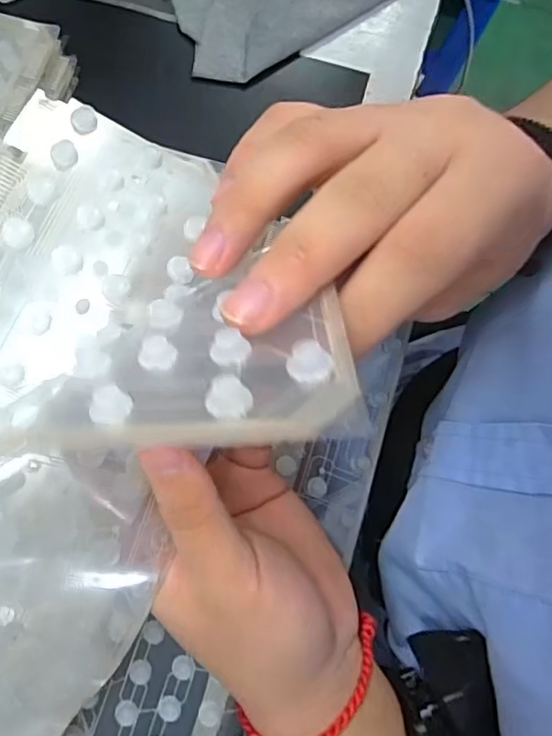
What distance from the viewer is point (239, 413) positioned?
4.90 inches

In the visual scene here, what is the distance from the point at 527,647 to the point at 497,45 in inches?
83.03

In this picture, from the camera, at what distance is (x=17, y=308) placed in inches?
6.47

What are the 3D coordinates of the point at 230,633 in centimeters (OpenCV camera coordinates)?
(-1.9, 8.7, 19.4)

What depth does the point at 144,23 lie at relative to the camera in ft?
1.162

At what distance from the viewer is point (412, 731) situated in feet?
0.843

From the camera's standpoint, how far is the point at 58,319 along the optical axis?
0.561 ft

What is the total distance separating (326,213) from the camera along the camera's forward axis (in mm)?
146

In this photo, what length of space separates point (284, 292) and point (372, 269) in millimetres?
27

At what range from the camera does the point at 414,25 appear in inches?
15.66

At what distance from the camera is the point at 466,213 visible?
15.5 centimetres

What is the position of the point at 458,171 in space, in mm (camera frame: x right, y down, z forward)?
(45, -54, 160)

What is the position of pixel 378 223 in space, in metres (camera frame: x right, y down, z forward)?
(0.023, -0.039, 0.149)

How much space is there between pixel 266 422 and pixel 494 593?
162mm

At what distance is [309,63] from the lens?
37.2cm
